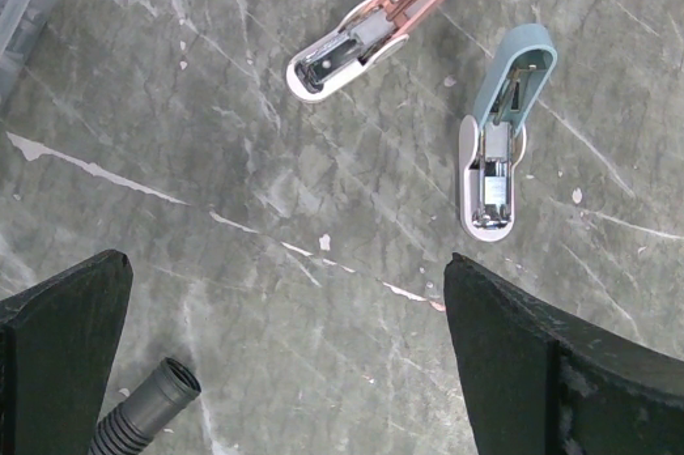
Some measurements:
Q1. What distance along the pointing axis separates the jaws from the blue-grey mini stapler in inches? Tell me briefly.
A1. 5.1 inches along the approach axis.

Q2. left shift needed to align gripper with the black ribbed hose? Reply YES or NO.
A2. YES

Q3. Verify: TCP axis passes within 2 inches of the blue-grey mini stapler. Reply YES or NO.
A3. NO

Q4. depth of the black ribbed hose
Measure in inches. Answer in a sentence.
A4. That's 10.4 inches.

